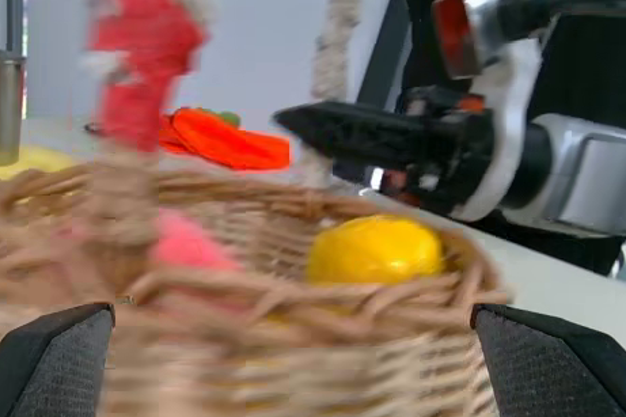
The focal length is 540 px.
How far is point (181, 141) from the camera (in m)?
0.77
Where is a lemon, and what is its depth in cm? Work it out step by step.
Location: (376, 249)
Edges: (312, 249), (442, 249)
Apparent span = 442 − 312 = 130 px
Real span ≈ 5.1 cm
Depth = focal length × real span / apparent span = 540 × 5.1 / 130 = 21.2 cm
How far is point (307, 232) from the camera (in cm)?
28.0
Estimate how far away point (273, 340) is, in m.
0.12
